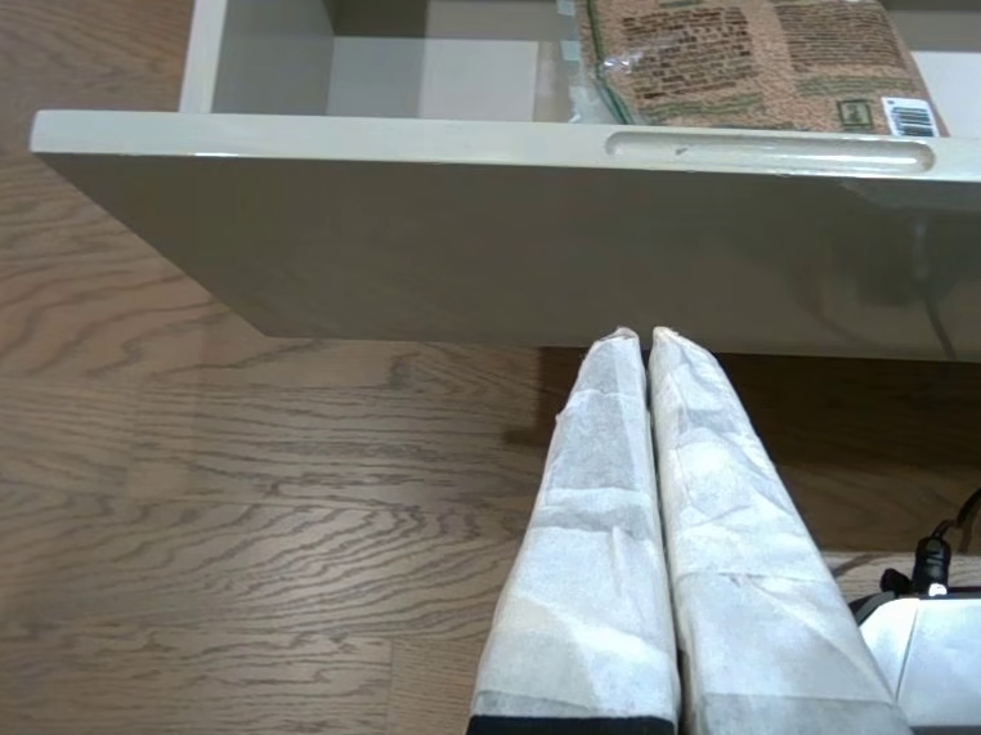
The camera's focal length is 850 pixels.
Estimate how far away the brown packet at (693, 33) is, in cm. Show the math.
True size ≈ 18.8 cm
Opposite edges: (579, 35), (896, 32)
Apparent size = √((896 − 579)² + (35 − 32)²) = 317 px
Distance from the camera = focal length × true size / apparent size = 850 × 18.8 / 317 = 50.4 cm
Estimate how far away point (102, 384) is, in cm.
93.9
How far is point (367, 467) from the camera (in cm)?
91.6
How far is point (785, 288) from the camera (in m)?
0.426
